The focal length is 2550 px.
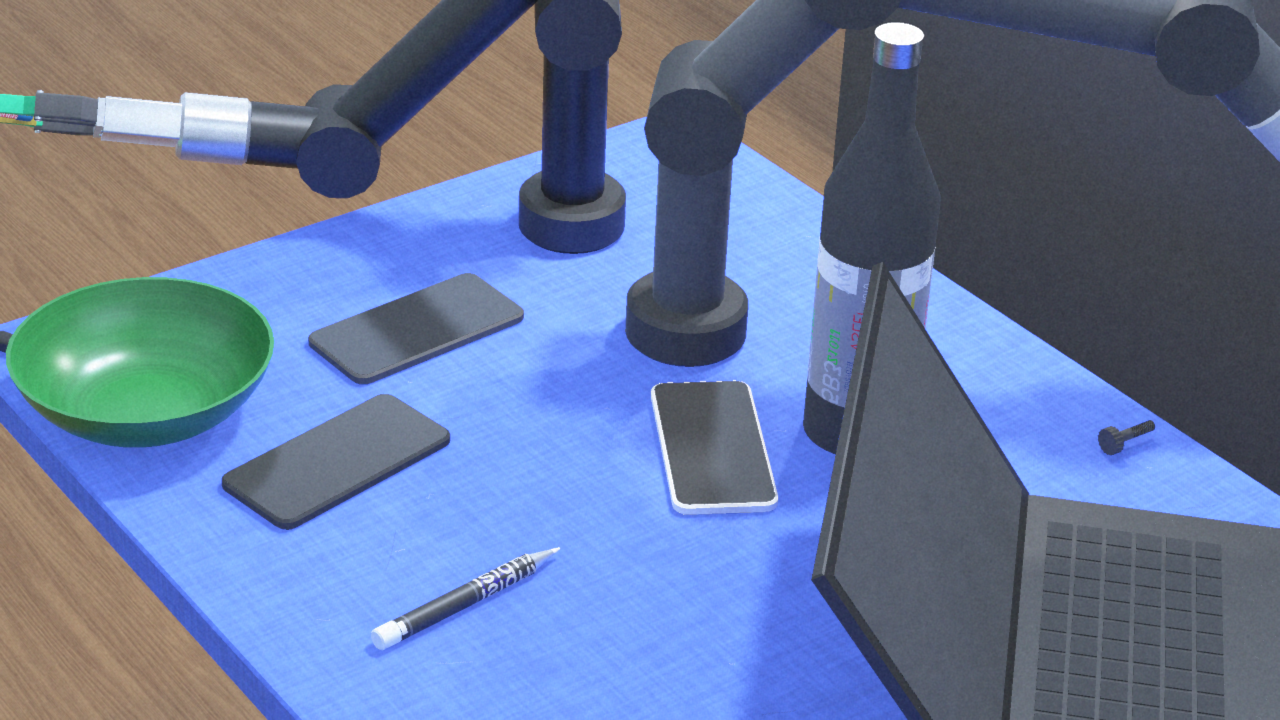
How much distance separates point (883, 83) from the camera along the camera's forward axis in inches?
62.94

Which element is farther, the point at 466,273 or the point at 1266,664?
the point at 466,273

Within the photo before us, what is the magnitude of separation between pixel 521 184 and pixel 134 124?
315 millimetres

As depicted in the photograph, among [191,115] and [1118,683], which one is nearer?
[1118,683]

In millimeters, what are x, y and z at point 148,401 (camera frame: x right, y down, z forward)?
(-337, 28, 1745)

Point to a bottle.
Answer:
(871, 227)

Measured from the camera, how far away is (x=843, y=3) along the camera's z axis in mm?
1648

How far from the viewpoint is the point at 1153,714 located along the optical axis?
4.933 ft

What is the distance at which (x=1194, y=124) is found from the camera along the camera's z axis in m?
1.93

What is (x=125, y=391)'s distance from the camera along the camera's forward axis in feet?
5.76

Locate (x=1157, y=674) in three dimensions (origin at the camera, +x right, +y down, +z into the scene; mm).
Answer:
(311, 189, 1534)

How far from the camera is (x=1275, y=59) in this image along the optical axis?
1.68 meters

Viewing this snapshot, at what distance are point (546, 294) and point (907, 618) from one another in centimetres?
55.1

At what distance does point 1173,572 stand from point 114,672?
4.171ft

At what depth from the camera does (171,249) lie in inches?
126.14

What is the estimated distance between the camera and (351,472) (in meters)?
1.68

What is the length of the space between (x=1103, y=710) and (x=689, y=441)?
1.176 feet

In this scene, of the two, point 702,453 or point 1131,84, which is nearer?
point 702,453

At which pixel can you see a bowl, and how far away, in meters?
(140,359), 1.781 meters
